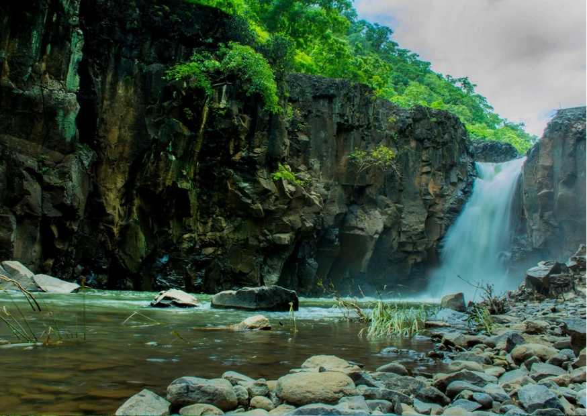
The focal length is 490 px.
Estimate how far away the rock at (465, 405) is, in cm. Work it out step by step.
Endpoints: (452, 402), (480, 408)
Actual span ≈ 21.6 cm
Apparent span = √((480 - 452)² + (408 - 402)²) = 29 px
Depth = focal length × actual span / apparent span = 490 × 21.6 / 29 = 365.0 cm
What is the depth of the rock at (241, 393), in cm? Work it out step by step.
Endpoints: (238, 380), (246, 406)
Actual span ≈ 19.3 cm
Apparent span = √((246 - 238)² + (406 - 380)²) = 27 px
Depth = focal length × actual span / apparent span = 490 × 19.3 / 27 = 350.3 cm
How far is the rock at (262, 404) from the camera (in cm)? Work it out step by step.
Endpoints: (249, 401), (274, 405)
Actual span ≈ 18.1 cm
Apparent span = √((274 - 249)² + (405 - 401)²) = 25 px
Depth = focal length × actual span / apparent span = 490 × 18.1 / 25 = 354.8 cm
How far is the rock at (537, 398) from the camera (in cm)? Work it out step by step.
Endpoints: (517, 399), (557, 395)
Actual span ≈ 29.4 cm
Apparent span = √((557 - 517)² + (399 - 395)²) = 40 px
Depth = focal length × actual span / apparent span = 490 × 29.4 / 40 = 360.1 cm
